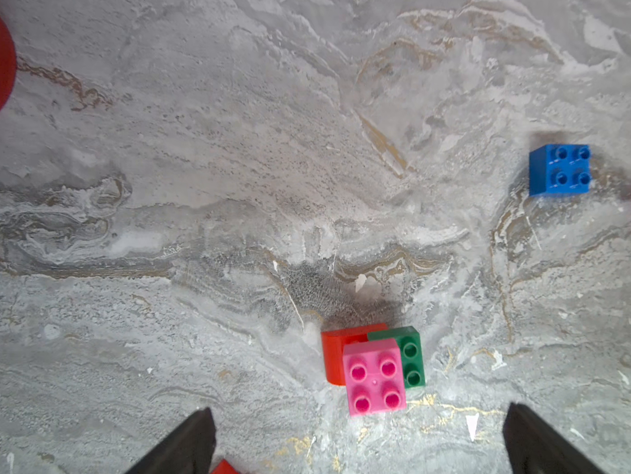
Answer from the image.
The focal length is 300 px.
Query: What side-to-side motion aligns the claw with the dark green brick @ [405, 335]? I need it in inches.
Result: right 1.1 in
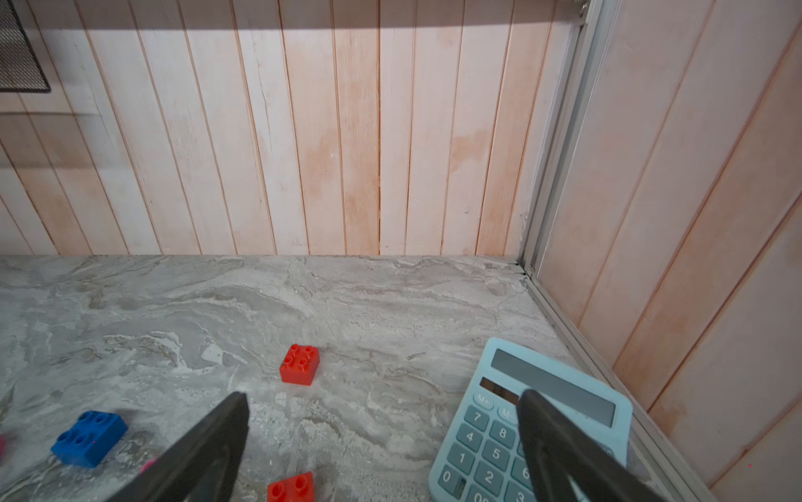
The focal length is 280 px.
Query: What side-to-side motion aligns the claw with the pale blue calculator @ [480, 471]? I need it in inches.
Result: right 2.8 in
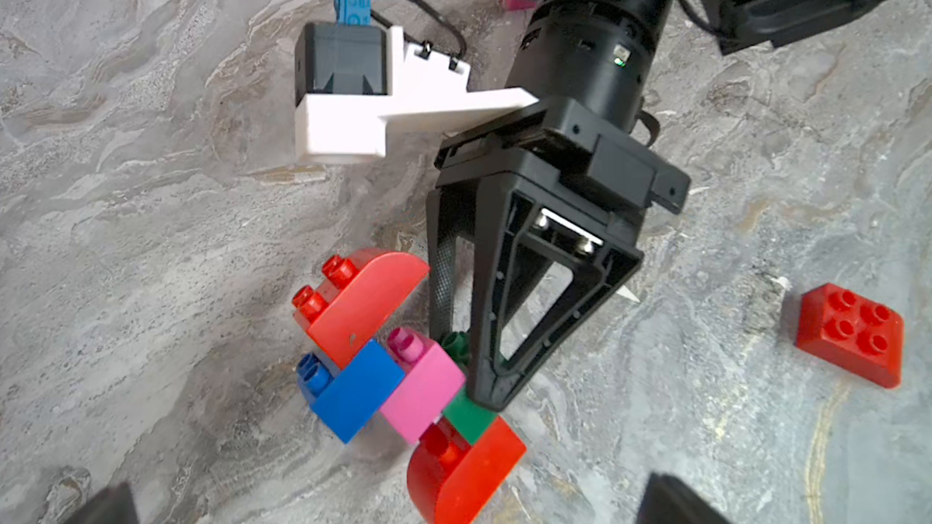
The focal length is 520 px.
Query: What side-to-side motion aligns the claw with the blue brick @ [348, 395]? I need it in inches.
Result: left 0.5 in
